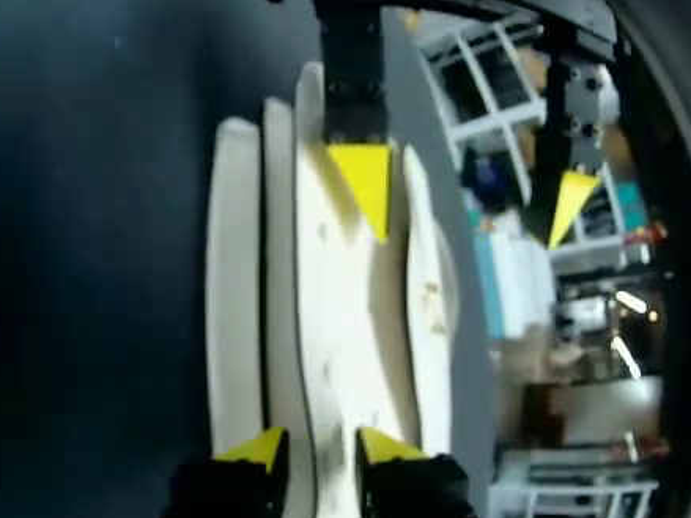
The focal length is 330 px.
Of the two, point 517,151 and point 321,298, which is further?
point 517,151

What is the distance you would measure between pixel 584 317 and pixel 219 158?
15.613 ft

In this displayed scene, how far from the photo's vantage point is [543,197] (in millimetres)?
131

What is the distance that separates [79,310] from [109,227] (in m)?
0.034

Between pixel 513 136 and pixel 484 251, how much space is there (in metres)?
1.551

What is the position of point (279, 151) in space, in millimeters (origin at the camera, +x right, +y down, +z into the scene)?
(-31, -53, 155)

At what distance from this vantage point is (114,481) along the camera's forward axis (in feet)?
0.262

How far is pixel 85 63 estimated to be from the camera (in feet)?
0.328

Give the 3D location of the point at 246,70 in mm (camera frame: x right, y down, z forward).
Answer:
(-59, -121, 181)

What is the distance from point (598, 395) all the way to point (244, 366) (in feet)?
17.334

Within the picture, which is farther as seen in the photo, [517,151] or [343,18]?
[517,151]

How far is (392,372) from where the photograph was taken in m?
0.148

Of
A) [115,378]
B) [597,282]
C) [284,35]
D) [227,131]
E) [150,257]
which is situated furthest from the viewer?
[597,282]

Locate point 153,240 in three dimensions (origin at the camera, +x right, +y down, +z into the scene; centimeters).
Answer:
(-7.7, -1.0, 12.0)

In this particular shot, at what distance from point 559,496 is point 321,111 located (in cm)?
372.8

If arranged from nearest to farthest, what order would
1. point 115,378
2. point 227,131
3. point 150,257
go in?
point 115,378 < point 150,257 < point 227,131

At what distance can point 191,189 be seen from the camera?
13.8 cm

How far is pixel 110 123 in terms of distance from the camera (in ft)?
0.361

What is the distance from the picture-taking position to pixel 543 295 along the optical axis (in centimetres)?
144.2

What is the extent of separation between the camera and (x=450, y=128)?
9.499 ft

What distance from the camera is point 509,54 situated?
2.456 m

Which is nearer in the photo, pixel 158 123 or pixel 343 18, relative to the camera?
pixel 343 18

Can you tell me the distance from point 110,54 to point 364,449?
0.199 meters
